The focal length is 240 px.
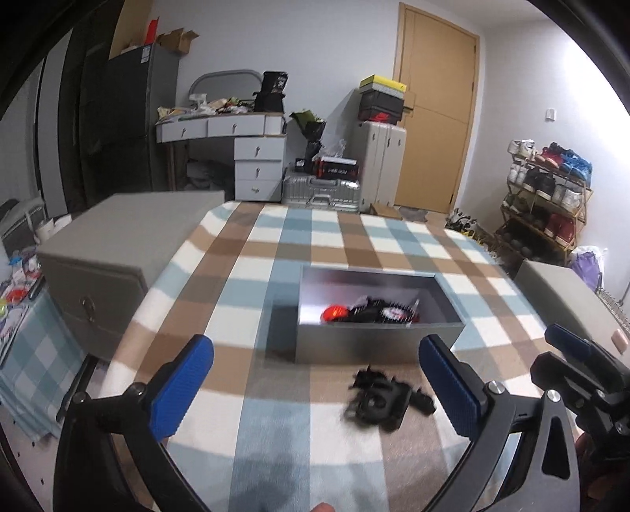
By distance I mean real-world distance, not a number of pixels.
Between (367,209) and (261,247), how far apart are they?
1399 mm

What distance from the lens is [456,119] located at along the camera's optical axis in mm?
1737

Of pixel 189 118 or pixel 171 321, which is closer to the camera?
pixel 171 321

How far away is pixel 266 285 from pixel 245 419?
0.661 ft

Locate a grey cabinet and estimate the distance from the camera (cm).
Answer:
(118, 252), 29.8 cm

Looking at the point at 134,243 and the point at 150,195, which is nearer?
the point at 134,243

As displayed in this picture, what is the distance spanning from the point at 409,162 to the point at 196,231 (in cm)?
215.5

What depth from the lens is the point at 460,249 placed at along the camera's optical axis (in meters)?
0.541

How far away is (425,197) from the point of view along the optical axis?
7.245 feet

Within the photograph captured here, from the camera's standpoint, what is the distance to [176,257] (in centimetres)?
34.9

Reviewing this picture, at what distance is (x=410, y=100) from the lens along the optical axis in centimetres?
166.2

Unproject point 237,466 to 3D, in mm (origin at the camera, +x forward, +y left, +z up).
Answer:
(143, 65, -163)

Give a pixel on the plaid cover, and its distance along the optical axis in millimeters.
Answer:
[276,276], 372 millimeters

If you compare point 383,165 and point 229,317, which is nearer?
point 229,317

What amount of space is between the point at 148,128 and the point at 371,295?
6.245 feet

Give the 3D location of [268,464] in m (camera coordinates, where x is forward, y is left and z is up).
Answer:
(0.149, 0.039, -0.162)

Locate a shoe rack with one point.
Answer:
(547, 197)

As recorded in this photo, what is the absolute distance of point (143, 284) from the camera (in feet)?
0.940

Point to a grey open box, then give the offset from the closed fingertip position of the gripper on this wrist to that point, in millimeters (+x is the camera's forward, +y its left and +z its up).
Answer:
[378,339], offset (93, -61, -33)

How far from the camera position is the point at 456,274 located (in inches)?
17.24

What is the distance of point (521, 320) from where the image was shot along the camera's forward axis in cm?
32.4
